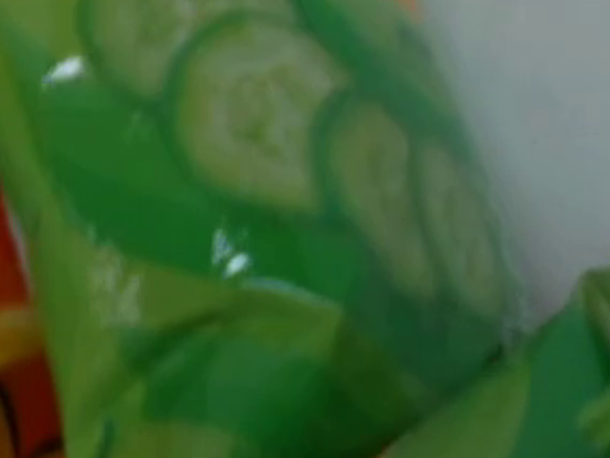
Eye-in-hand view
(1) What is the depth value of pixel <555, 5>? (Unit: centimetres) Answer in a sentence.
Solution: In camera coordinates, pixel <555, 5> has a depth of 24.6 centimetres.
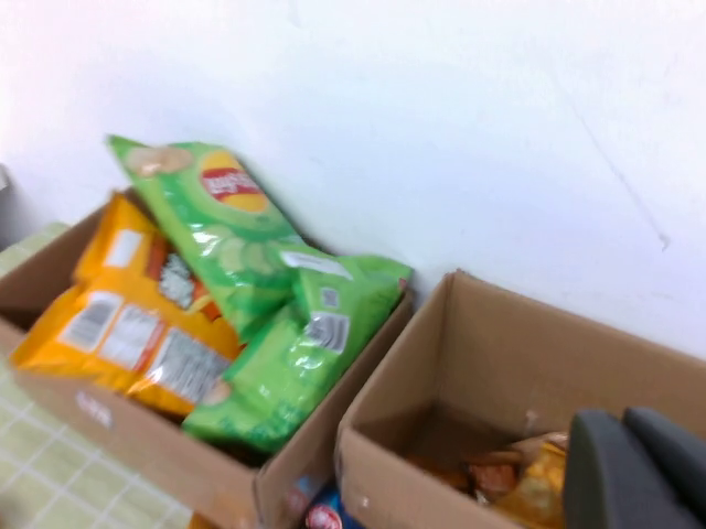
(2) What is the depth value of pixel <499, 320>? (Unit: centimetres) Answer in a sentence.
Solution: In camera coordinates, pixel <499, 320> has a depth of 52.4 centimetres.
